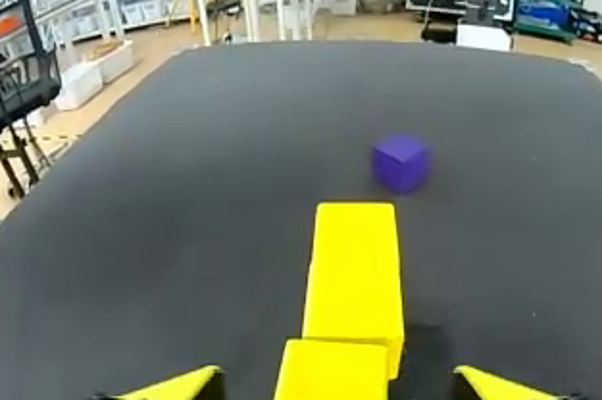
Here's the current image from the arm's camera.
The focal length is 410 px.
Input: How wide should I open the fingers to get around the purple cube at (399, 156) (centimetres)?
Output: 4.4 cm
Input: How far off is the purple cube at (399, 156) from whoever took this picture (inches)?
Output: 11.5 in
